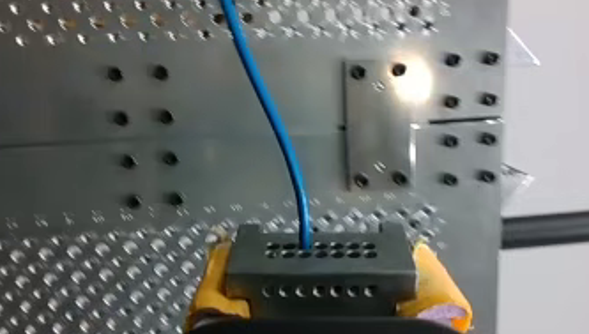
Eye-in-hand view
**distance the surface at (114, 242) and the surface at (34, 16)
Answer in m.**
That's roughly 0.16 meters.

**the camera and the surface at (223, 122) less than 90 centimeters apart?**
Yep

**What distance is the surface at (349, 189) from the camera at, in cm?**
Around 41 centimeters.

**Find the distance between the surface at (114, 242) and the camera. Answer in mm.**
Around 400 millimeters.

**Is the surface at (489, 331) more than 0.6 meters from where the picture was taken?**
Nope

